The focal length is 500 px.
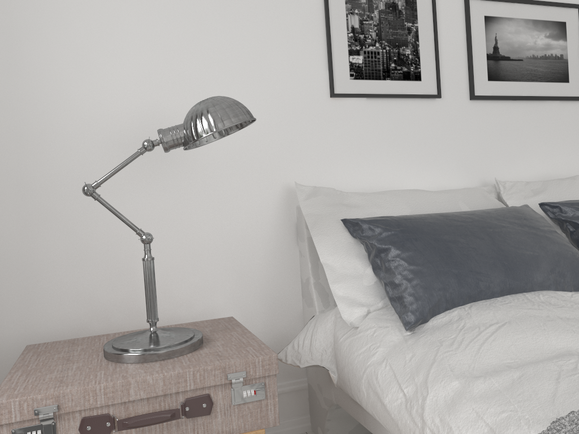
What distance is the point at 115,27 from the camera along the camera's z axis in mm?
1819

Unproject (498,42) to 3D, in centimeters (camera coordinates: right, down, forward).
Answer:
(100, -83, 238)

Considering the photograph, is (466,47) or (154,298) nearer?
(154,298)

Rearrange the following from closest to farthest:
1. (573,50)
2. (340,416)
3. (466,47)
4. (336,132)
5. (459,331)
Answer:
(459,331), (340,416), (336,132), (466,47), (573,50)

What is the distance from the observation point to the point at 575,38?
2.54 m

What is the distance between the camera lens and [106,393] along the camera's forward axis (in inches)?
44.7

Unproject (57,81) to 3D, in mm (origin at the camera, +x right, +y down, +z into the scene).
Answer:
(-812, -474, 1755)

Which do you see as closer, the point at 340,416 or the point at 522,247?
the point at 522,247

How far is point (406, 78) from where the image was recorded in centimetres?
221

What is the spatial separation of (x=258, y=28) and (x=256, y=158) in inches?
20.4

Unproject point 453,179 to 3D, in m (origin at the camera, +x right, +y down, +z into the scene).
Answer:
(0.76, -0.17, 2.31)

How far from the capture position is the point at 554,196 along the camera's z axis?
2.15 meters

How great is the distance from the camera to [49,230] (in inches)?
68.8

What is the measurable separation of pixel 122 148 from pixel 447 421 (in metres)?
1.39

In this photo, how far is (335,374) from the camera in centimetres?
163

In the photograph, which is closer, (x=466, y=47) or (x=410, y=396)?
(x=410, y=396)

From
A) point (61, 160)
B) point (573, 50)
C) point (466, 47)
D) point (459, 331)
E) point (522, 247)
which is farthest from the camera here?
point (573, 50)

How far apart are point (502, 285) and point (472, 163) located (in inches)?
37.2

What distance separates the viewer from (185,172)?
1.90 m

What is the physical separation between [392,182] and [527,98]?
853mm

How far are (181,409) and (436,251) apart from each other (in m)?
0.87

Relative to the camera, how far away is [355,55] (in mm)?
2132

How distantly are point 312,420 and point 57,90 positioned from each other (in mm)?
1580
